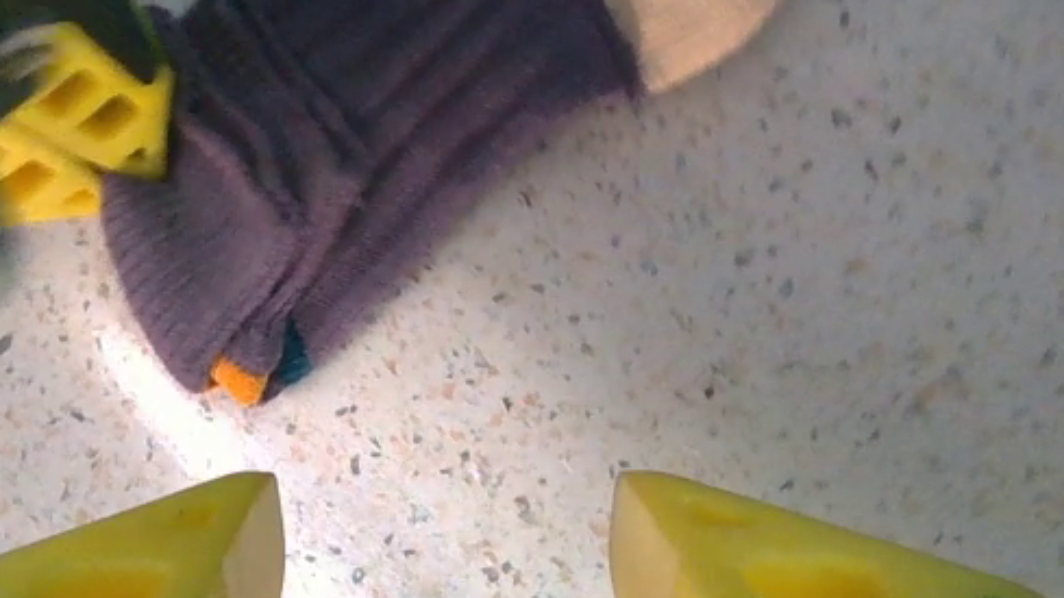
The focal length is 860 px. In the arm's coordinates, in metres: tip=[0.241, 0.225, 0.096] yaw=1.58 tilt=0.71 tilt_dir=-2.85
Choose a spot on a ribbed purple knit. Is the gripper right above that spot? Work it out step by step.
Ribbed purple knit: pixel (427, 27)
Where the gripper would land: (544, 455)
Offset right in the image ≈ -0.021 m
Offset up in the image ≈ 0.092 m
Image right, in the arm's axes = (cos(yaw), sin(yaw)) = (cos(1.58), sin(1.58)) = (-0.009, 1.000)
Image up, in the arm's axes = (-sin(yaw), cos(yaw)) = (-1.000, -0.009)
Move = offset right · image right + offset up · image up = -0.021 · (-0.009, 1.000) + 0.092 · (-1.000, -0.009) = (-0.092, -0.022) m
New position = tip + move = (0.241, 0.225) + (-0.092, -0.022) = (0.149, 0.203) m
Length of the move = √((-0.092)² + (-0.022)²) = 0.095 m
Lined up (within 0.02 m)? 0.095 ≥ 0.02, so no
